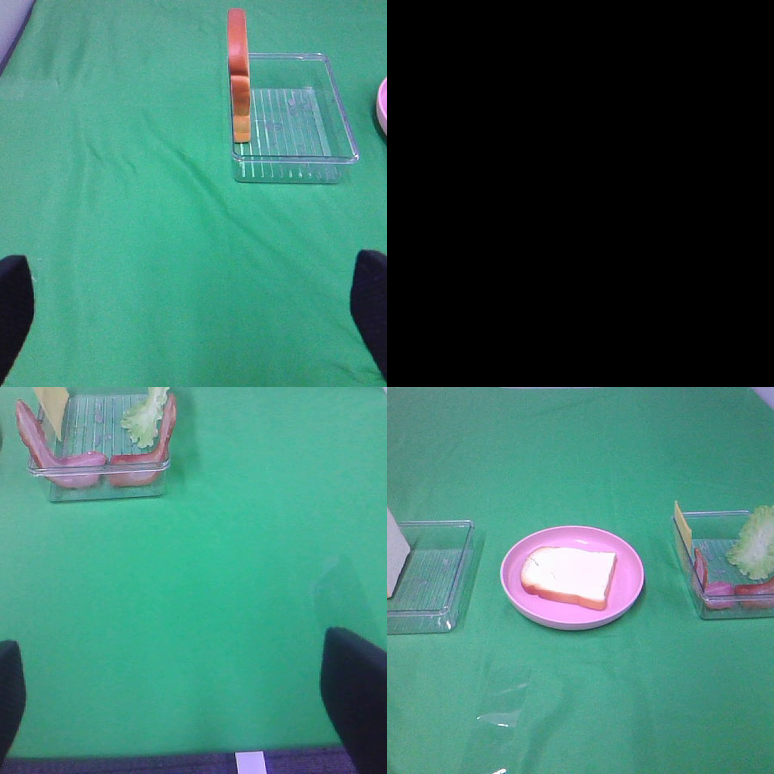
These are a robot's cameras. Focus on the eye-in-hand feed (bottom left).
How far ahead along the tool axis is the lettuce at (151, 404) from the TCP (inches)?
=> 16.2 inches
